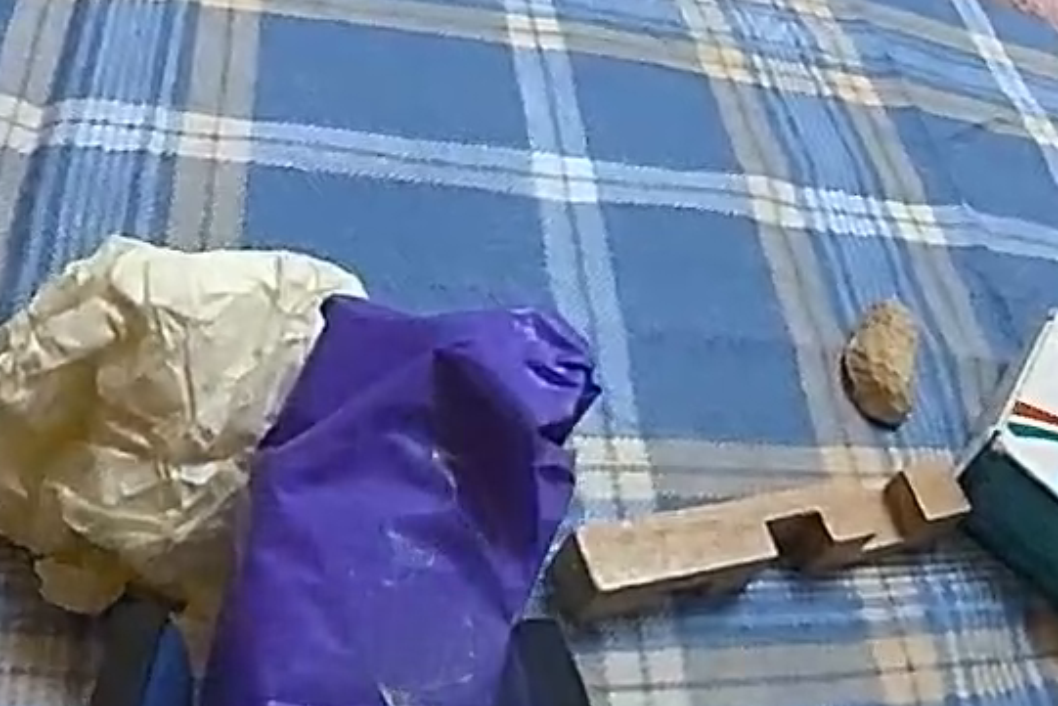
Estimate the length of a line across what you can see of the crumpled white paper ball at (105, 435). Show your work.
Actual span ≈ 4.7 cm
Endpoints: (37, 587), (189, 252)
Span in pixels = √((189 − 37)² + (587 − 252)²) = 368 px
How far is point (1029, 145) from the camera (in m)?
0.283
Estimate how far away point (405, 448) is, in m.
0.122
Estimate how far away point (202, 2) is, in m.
0.243
